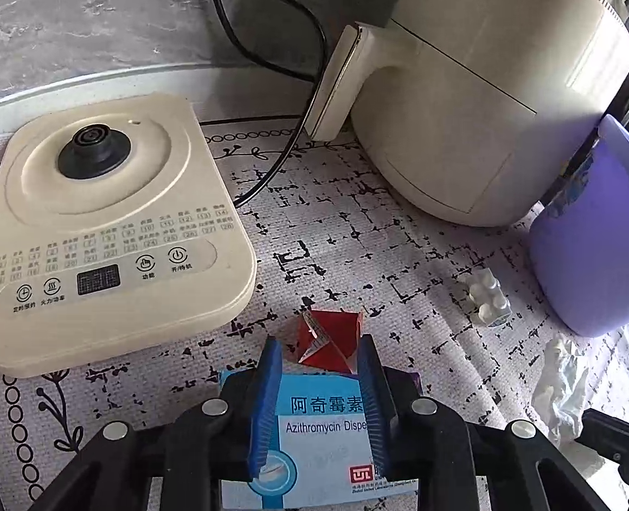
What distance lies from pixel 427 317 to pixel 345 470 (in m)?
0.126

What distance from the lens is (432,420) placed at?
0.231ft

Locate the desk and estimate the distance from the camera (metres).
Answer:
(426, 294), 0.235 metres

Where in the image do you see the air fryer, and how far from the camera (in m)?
[480,77], 0.189 m

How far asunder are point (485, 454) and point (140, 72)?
342mm

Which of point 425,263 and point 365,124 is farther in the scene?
point 365,124

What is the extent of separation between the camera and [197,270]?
0.162 meters

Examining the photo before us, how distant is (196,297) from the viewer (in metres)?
0.153

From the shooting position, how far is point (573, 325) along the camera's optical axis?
0.249m

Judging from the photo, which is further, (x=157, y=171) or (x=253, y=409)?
(x=157, y=171)

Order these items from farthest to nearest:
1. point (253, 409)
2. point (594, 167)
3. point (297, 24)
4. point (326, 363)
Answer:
point (297, 24), point (594, 167), point (326, 363), point (253, 409)

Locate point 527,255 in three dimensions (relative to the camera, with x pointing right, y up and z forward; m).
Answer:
(0.234, 0.001, 0.313)

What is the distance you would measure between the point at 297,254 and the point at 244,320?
0.062m

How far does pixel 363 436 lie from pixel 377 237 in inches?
6.16

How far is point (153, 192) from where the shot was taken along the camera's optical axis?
0.607 feet

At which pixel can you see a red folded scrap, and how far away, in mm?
(331, 337), 183 mm

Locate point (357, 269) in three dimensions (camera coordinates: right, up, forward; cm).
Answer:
(3.0, -0.9, 23.1)

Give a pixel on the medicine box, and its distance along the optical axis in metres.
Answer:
[318, 435], 0.133 metres

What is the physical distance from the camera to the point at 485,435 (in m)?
0.068

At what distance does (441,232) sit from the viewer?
0.286 m

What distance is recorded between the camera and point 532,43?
15.3cm
